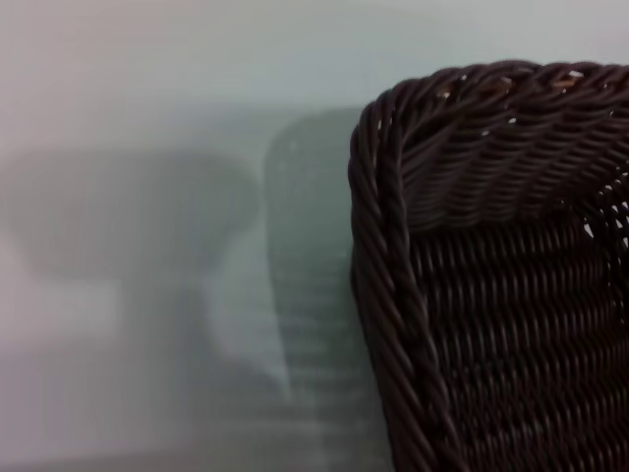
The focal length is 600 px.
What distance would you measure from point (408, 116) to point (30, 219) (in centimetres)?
15.5

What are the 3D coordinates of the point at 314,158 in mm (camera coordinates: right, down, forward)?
(3, -40, 296)

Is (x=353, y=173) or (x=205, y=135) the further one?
(x=205, y=135)

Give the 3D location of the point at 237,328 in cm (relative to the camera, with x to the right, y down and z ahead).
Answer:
(-3.0, 3.9, 25.6)

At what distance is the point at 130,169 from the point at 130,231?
1.14 inches

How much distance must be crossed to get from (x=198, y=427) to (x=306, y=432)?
4.5 centimetres

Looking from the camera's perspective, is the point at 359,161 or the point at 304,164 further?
the point at 304,164

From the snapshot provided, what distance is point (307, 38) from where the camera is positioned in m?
0.32

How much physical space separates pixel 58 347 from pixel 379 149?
0.14m

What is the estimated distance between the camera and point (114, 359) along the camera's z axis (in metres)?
0.24

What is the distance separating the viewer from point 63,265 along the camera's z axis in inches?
9.54

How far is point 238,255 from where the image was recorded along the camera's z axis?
26.7 cm

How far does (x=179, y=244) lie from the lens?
0.26 meters

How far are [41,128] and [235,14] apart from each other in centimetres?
11.5

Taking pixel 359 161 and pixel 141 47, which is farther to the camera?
pixel 141 47

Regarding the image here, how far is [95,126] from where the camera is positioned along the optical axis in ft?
0.88

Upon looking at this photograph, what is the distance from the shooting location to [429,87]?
0.687ft

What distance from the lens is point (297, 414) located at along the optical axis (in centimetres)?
25.1

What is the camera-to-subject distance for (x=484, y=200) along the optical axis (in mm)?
289

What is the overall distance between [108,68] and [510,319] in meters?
0.23

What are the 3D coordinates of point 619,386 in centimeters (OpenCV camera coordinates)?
(15.6, 7.4, 30.2)
